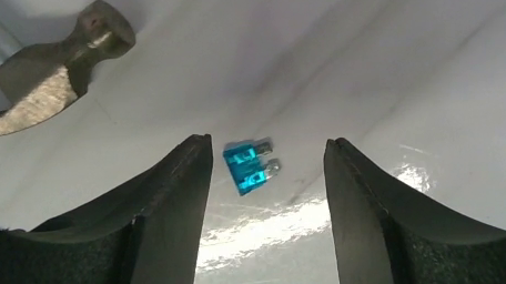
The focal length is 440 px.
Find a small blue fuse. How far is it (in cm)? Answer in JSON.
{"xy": [249, 171], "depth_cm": 17.3}
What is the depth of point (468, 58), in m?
0.167
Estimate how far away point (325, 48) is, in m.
0.165
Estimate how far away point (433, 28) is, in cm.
16.4
